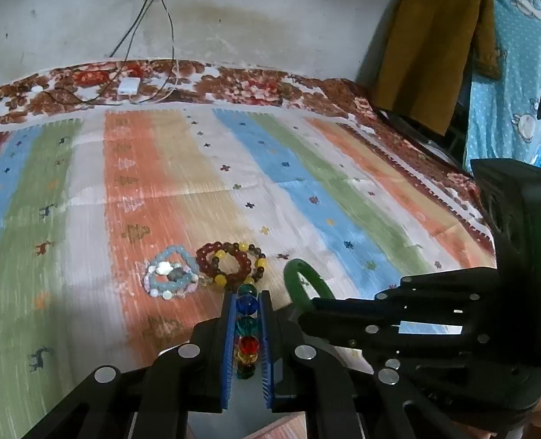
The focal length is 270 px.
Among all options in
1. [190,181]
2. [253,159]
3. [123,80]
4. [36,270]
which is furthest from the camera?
[123,80]

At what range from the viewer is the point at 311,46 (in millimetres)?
1124

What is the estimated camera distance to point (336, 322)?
0.14 meters

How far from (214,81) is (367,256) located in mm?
829

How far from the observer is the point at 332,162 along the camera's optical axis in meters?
0.69

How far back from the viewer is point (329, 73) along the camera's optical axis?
1268 millimetres

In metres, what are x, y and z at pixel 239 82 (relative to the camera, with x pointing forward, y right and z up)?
(0.955, -0.109, 0.535)

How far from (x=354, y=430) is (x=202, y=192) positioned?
44.0cm

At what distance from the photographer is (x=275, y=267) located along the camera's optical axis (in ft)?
1.21

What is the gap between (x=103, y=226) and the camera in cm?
33.1

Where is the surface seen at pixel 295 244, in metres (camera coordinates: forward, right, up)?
(0.416, 0.038, -0.038)

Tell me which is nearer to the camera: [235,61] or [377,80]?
[235,61]

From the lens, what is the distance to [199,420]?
18.9 centimetres

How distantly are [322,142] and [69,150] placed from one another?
26.92 inches

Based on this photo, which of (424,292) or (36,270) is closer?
(424,292)

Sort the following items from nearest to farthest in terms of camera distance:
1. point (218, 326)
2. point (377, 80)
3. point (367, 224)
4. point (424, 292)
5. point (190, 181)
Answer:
point (218, 326) < point (424, 292) < point (190, 181) < point (367, 224) < point (377, 80)

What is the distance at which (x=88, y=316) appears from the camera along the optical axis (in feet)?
0.75

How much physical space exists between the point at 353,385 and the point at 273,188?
1.521 ft

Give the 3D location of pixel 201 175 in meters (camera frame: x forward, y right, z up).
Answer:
(0.491, -0.128, 0.084)

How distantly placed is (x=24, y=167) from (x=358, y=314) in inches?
23.94

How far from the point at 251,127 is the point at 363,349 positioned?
69.5 cm

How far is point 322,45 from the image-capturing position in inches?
44.93

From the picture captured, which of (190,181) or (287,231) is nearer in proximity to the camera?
(287,231)
